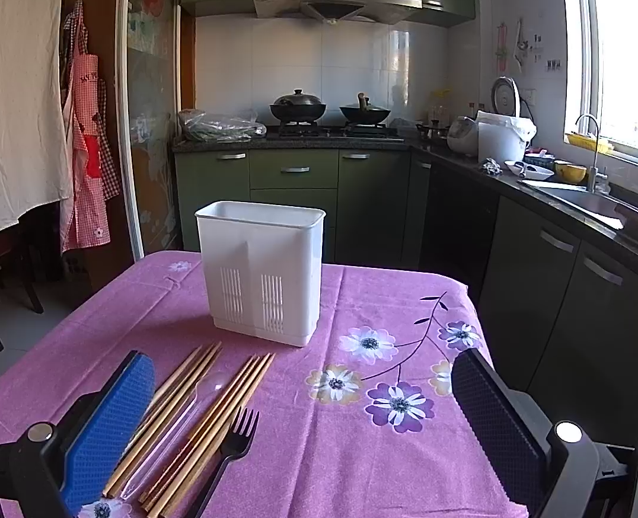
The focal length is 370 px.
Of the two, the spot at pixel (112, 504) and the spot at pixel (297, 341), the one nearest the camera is the spot at pixel (112, 504).
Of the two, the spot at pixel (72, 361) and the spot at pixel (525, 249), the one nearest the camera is the spot at pixel (72, 361).
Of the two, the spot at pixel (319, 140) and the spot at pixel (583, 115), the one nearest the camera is the spot at pixel (583, 115).
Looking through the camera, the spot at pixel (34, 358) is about 36.3 centimetres away.
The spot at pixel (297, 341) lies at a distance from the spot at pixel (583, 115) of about 162.8 centimetres.
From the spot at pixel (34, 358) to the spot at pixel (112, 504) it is 26.3 centimetres.
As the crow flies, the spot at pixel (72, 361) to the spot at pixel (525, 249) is 110.4 centimetres.
